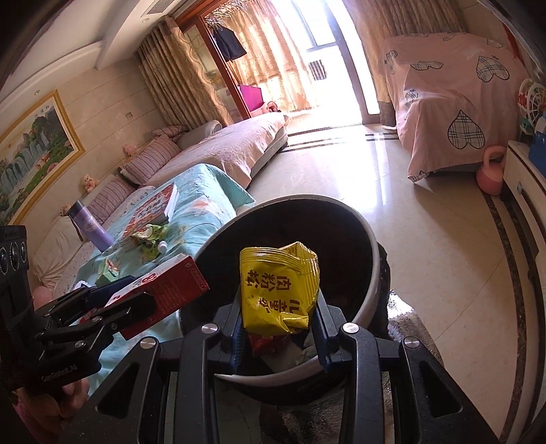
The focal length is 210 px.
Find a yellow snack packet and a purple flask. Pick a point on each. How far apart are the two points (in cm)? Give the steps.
Yellow snack packet: at (279, 279), depth ≈ 10.2 cm
Purple flask: at (103, 238), depth ≈ 50.0 cm
Gap in the image plane ≈ 55.7 cm
Depth gap = 50.0 − 10.2 = 39.8 cm
Straight-line distance = √(gap in the image plane² + depth gap²) = √(55.7² + 39.8²) = 68.5 cm
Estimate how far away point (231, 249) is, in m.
0.267
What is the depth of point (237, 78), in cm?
285.4
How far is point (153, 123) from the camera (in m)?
2.331
